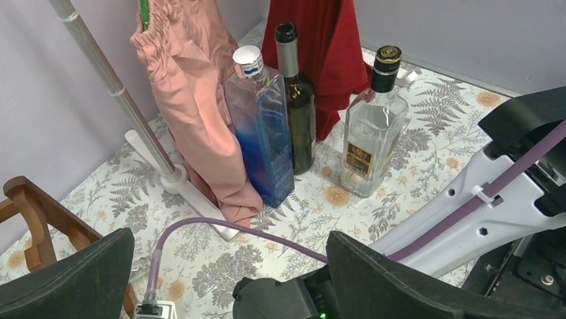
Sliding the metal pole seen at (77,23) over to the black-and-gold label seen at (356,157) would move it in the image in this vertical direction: down.
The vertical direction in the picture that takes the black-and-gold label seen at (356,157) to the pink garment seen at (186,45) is up.
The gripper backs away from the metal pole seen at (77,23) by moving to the right.
